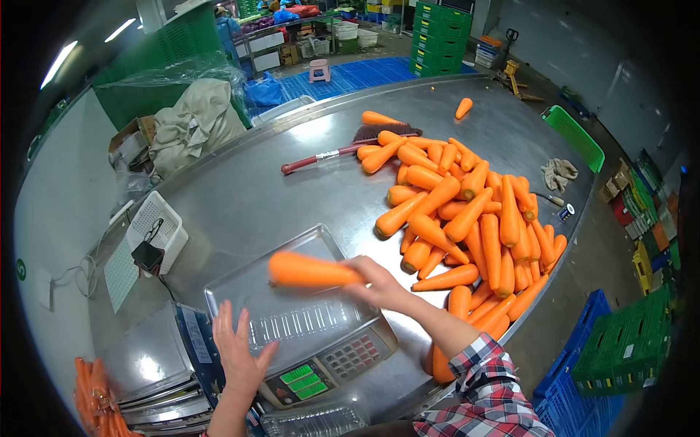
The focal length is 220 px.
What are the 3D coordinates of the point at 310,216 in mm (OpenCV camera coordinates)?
(-124, -16, 646)

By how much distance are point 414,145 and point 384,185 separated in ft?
0.58

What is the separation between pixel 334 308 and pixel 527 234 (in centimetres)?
54.0

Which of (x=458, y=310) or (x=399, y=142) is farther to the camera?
(x=399, y=142)

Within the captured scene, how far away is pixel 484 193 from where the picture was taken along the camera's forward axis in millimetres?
488

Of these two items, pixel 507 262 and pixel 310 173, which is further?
pixel 310 173

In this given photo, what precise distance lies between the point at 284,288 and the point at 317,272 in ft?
0.42

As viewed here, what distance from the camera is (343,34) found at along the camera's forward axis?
2742 mm

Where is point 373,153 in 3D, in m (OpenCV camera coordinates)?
(0.064, -0.221, 0.695)

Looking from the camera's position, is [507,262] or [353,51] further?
[353,51]

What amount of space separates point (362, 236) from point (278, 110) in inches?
66.14

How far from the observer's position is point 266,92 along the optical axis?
1855mm

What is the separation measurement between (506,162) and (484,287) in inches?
22.69

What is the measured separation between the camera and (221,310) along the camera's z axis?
281mm

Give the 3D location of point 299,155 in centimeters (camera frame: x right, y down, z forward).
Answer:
(-19.3, -24.2, 77.0)

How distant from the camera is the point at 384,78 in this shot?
7.290ft

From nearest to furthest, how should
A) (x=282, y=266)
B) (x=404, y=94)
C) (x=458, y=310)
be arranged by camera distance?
1. (x=282, y=266)
2. (x=458, y=310)
3. (x=404, y=94)

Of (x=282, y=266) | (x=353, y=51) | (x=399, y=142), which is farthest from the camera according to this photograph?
(x=353, y=51)

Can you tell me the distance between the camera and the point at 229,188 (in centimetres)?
71.5

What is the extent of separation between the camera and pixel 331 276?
365 mm

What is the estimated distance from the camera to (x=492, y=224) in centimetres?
47.3

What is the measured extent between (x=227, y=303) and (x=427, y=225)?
1.472ft

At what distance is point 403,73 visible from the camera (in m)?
2.32
